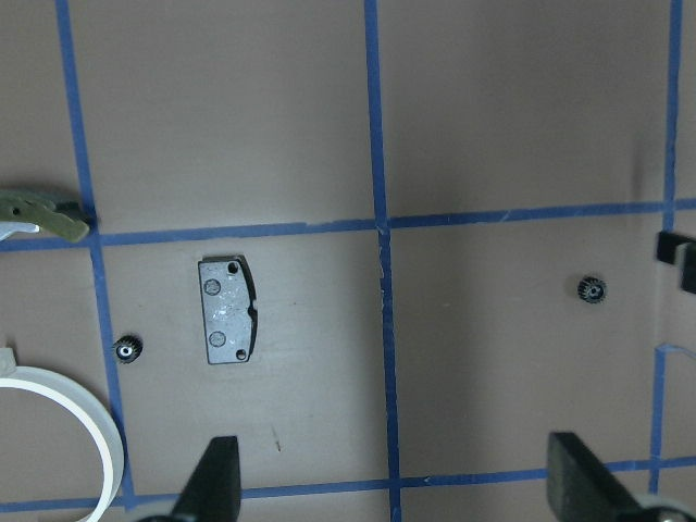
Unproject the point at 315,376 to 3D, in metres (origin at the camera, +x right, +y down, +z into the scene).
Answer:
(-0.031, 0.100, 0.444)

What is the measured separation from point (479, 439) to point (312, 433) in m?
0.151

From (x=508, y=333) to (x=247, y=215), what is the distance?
246 mm

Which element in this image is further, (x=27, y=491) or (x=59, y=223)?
(x=27, y=491)

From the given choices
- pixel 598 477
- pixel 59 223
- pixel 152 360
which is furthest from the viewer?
pixel 152 360

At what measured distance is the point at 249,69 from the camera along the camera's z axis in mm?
400

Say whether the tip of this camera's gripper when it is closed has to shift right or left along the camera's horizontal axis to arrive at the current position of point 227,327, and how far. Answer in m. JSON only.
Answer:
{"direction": "left", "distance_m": 0.116}

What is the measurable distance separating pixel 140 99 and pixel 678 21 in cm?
43.4

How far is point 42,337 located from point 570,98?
486 millimetres

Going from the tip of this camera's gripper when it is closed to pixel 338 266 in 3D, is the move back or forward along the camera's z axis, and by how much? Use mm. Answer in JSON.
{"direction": "forward", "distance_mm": 268}

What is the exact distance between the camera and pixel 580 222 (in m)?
0.426

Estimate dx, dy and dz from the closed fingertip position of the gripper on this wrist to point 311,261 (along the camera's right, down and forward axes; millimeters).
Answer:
(-46, -59, 266)

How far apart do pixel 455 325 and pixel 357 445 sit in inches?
5.52

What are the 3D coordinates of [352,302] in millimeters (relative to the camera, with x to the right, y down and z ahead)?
(2, 34, 433)

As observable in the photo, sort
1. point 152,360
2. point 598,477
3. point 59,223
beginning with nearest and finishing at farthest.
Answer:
point 598,477
point 59,223
point 152,360

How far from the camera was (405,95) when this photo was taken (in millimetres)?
406

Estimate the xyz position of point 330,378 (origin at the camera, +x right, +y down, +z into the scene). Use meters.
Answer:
(-0.018, 0.102, 0.445)

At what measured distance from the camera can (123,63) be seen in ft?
1.304

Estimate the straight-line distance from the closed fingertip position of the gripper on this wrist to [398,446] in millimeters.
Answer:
317

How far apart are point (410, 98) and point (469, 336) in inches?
8.17

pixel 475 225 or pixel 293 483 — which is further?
pixel 293 483

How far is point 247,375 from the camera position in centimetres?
44.2

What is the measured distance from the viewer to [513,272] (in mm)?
432

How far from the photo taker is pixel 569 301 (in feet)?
1.436

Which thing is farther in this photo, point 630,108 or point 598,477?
point 630,108

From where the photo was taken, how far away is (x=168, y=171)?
0.412 metres

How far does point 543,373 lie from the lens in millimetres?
448
